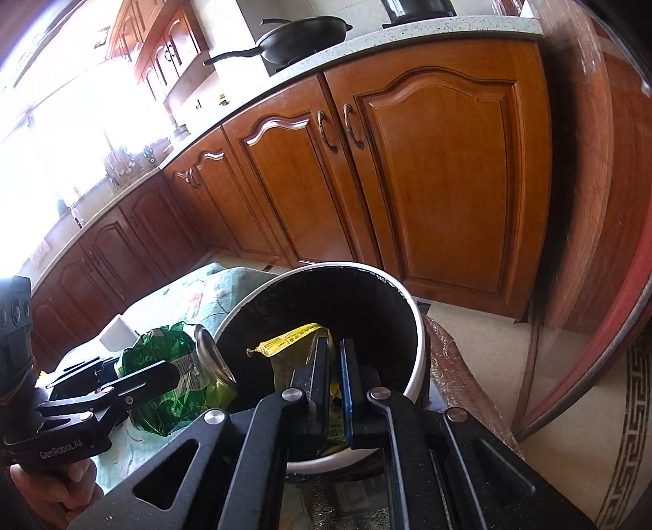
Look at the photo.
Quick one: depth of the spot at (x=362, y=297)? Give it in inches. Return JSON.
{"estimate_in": 9.6}
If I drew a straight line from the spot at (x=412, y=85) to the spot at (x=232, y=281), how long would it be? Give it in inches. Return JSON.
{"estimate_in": 17.7}
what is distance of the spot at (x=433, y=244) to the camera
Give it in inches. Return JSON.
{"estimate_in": 22.1}
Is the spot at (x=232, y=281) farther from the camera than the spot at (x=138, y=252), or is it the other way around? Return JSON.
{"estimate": "spot at (x=138, y=252)"}
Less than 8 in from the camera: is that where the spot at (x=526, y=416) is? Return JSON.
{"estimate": false}
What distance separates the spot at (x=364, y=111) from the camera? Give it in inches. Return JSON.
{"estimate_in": 16.5}
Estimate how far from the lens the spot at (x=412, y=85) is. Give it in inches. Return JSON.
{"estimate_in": 12.9}
